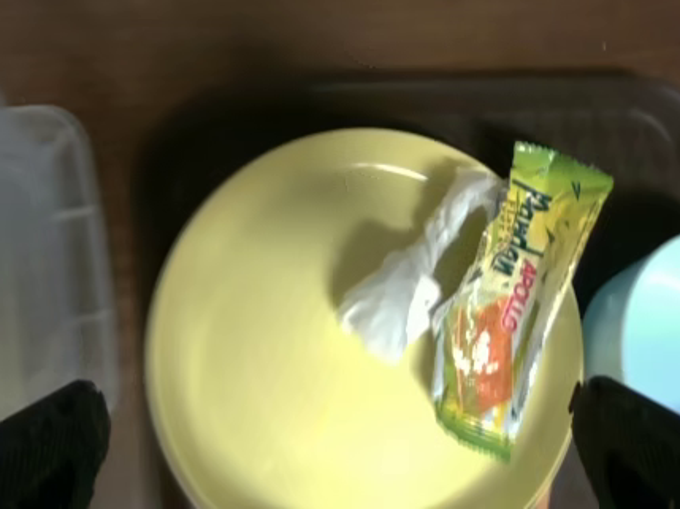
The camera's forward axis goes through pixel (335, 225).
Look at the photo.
Relative to the gripper's fingertips, what are the x, y and z of the green-yellow-orange snack wrapper? Camera axes x right, y down, z forward; units inches.
Answer: (2.9, 0.2, 5.2)
